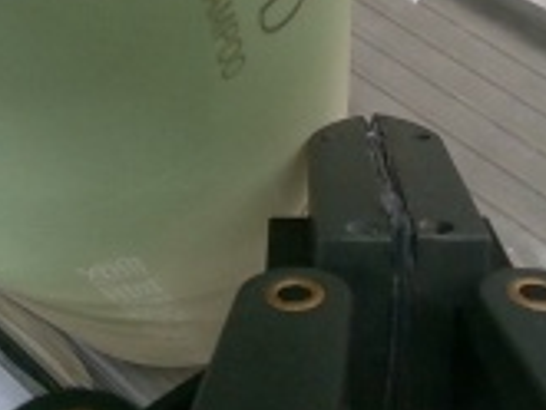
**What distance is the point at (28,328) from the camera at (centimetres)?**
The depth is 17.8 cm.

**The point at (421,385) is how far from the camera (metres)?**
I'd estimate 0.083 m.

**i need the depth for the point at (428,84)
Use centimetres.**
Approximately 19.3 cm.

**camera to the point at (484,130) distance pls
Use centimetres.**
Maybe 18.7 cm.

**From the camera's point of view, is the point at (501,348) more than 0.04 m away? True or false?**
True.

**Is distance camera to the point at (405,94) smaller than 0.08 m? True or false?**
False.

